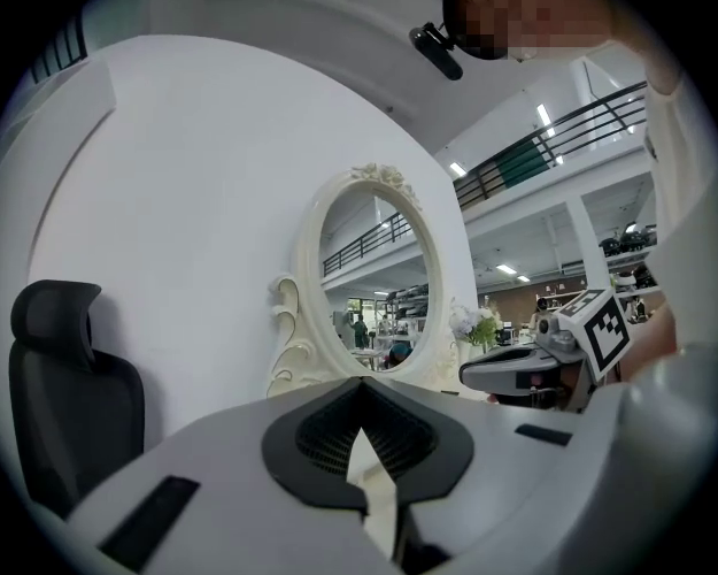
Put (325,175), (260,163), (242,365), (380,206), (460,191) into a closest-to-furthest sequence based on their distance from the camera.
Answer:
(242,365) < (260,163) < (325,175) < (380,206) < (460,191)

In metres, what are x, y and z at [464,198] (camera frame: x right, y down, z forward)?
(2.132, -1.803, 2.958)

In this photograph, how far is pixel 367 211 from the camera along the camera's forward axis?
52.8 cm

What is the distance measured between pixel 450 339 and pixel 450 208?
2.558 feet

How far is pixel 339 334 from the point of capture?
39.7cm

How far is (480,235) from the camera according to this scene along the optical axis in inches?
103.63

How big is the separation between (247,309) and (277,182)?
0.340 m

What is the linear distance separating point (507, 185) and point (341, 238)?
3.549 m

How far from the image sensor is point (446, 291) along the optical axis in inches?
24.36

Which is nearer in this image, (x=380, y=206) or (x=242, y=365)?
(x=242, y=365)

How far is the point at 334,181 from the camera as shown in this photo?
425 millimetres

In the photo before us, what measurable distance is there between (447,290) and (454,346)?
8.65 inches

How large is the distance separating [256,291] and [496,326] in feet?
2.712

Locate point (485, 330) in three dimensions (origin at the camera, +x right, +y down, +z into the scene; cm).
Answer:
(50.3, 17.1, 58.9)

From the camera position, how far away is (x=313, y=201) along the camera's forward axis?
38.6cm

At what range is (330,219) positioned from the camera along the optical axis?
0.425 m

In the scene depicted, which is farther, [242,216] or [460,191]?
[460,191]

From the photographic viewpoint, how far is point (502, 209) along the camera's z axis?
2.153 m

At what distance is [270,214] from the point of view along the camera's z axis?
0.380 metres

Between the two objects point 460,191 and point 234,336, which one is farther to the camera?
point 460,191

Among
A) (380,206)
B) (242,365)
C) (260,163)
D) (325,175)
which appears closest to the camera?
(242,365)

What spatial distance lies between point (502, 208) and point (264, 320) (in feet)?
10.989

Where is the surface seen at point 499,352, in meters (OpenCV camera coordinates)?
(0.188, 0.087, 0.187)
